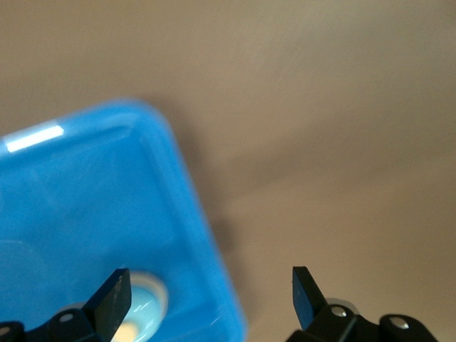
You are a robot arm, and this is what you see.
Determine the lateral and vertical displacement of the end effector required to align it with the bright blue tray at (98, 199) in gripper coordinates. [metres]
Move 0.104 metres left and 0.026 metres up.
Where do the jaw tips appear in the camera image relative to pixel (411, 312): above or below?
In the camera image, the jaw tips are above pixel (411, 312).
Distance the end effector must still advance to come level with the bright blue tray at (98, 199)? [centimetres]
Still 8.2 centimetres.
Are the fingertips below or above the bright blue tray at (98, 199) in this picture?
The fingertips appear below the bright blue tray at (98, 199) in the picture.
